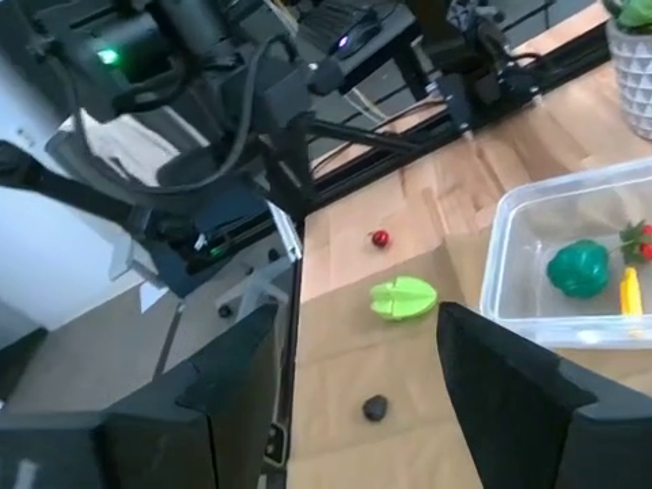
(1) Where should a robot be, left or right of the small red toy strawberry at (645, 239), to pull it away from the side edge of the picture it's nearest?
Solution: left
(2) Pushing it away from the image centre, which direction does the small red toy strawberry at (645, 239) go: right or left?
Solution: right
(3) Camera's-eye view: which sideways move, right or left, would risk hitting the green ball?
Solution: right
